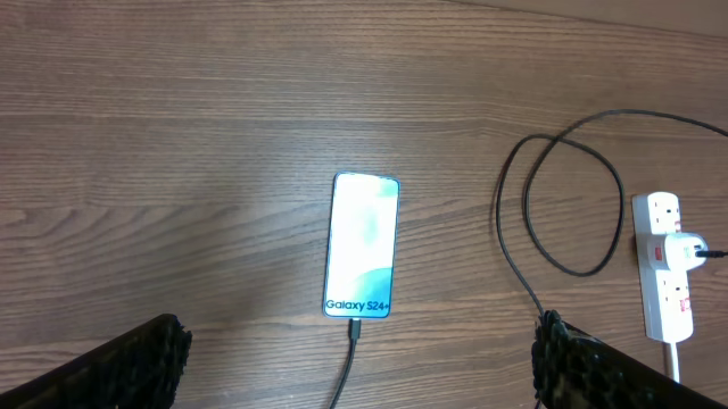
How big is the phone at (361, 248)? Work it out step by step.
True size ≈ 15.7 cm
Endpoints: (356, 317), (368, 175)
Size in pixels = sqrt((368 - 356)^2 + (317 - 175)^2) = 143 px
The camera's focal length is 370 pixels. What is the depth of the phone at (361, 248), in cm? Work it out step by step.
Distance from the camera = focal length * true size / size in pixels = 370 * 15.7 / 143 = 40.6 cm
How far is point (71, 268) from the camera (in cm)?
34.3
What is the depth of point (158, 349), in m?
0.085
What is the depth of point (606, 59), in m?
0.540
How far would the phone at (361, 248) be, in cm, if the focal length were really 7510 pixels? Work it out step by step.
Distance from the camera = focal length * true size / size in pixels = 7510 * 15.7 / 143 = 824.5 cm
